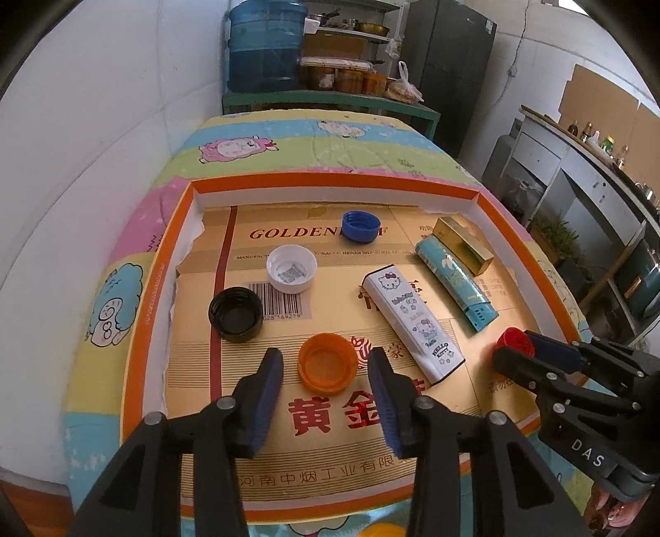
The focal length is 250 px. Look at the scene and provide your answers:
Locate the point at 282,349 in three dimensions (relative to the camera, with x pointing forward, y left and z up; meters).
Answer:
(0.132, 0.024, -0.033)

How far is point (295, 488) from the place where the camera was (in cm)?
9.1

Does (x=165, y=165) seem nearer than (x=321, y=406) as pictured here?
No

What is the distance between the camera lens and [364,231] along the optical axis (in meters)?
0.185

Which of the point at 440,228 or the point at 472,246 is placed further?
the point at 440,228

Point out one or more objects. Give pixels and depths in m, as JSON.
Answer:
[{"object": "orange cap", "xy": [328, 362], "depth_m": 0.128}, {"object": "tray", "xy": [136, 331], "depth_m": 0.098}]

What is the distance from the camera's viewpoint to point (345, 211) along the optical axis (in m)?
0.222

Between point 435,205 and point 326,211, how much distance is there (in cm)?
12.1

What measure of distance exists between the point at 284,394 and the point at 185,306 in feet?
0.258

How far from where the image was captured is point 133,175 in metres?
0.204

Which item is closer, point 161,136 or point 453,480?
point 453,480

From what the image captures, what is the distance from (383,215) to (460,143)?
2.210 metres

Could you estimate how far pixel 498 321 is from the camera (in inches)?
6.45

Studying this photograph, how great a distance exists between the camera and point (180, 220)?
161 millimetres

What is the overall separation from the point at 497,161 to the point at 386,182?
1.635 meters

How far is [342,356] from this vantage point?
5.04 inches

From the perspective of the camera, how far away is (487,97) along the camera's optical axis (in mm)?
1342

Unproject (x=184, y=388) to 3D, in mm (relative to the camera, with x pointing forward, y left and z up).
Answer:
(111, 75, -52)
